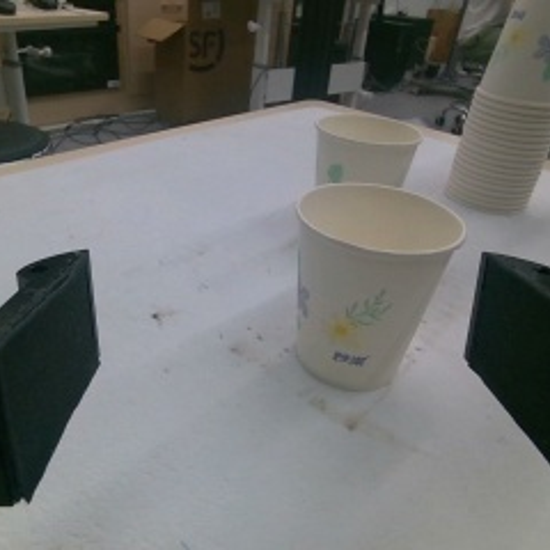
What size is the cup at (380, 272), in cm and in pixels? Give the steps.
True span ≈ 9.7 cm
Edge pixels: (378, 386), (382, 187)
Apparent span = √((382 - 378)² + (386 - 187)²) = 199 px
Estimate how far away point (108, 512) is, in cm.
18.0
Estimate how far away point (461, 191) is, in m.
0.44
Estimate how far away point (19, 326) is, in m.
0.07
